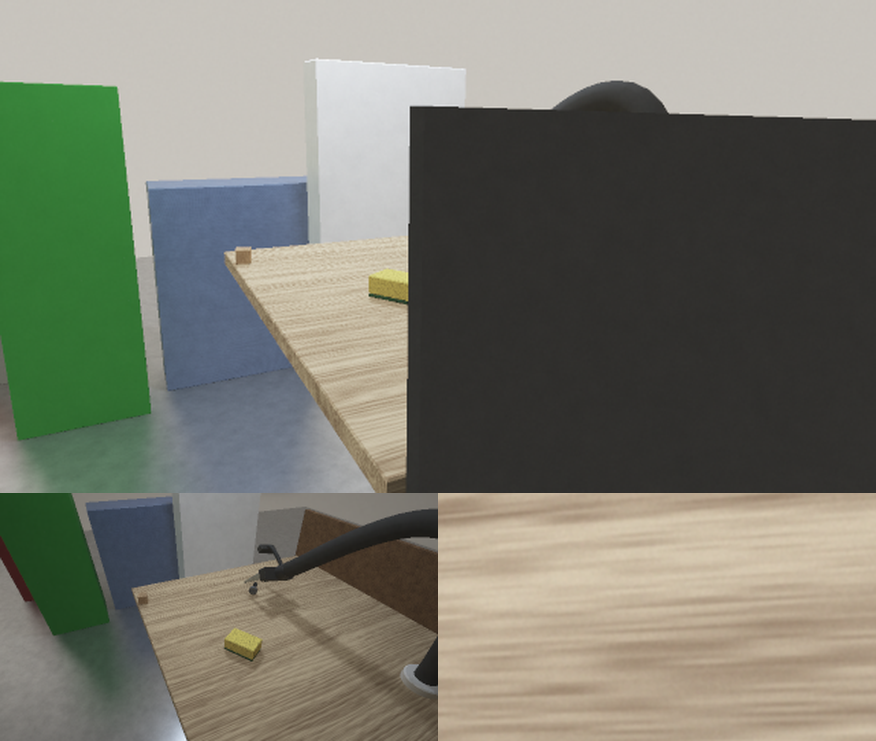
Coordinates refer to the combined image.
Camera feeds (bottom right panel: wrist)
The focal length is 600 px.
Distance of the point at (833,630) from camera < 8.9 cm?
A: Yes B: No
B
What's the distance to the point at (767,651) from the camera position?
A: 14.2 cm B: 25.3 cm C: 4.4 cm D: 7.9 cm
A
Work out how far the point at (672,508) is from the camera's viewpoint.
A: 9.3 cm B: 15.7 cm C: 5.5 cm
B
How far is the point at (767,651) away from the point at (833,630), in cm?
1.6 cm.
